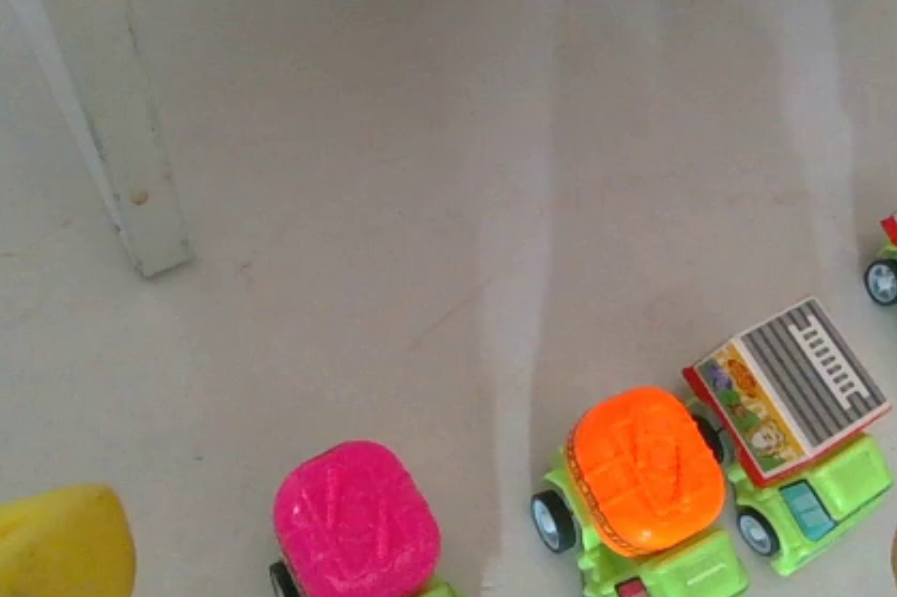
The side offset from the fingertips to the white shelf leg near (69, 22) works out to 65mm left.
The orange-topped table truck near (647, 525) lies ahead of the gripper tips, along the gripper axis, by 45mm.
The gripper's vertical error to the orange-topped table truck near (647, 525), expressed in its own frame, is 47mm down.
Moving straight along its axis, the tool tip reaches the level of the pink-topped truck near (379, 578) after 31mm.
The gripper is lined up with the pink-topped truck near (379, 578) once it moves 22mm left and 44mm down.
